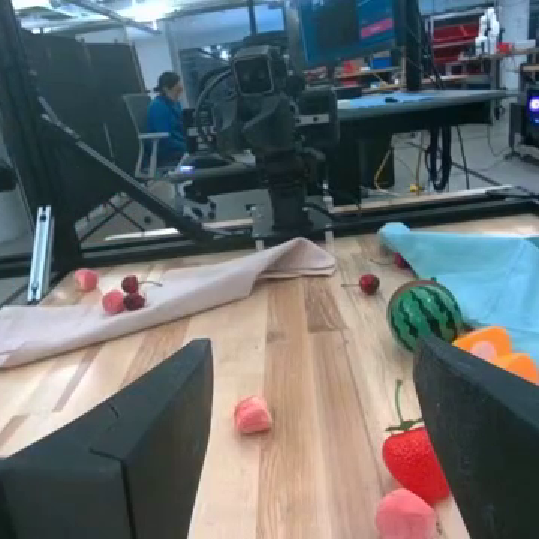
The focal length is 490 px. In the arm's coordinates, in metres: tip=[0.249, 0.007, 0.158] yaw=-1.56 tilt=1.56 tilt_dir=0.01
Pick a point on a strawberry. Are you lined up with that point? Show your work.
Strawberry: at (410, 461)
Going straight down, the gripper lands: below the picture
Offset right in the picture ~ 0.058 m
Offset up in the picture ~ 0.123 m
Picture right, in the arm's axes = (cos(yaw), sin(yaw)) = (cos(-1.56), sin(-1.56)) = (0.011, -1.000)
Picture up, in the arm's axes = (-sin(yaw), cos(yaw)) = (1.000, 0.011)
Move = offset right * picture right + offset up * picture up = 0.058 * (0.011, -1.000) + 0.123 * (1.000, 0.011) = (0.124, -0.057) m
New position = tip + move = (0.249, 0.007) + (0.124, -0.057) = (0.373, -0.050) m
Distance to move = sqrt(0.124**2 + (-0.057)**2) = 0.136 m
Lined up (within 0.02 m)? 0.136 >= 0.02, so no
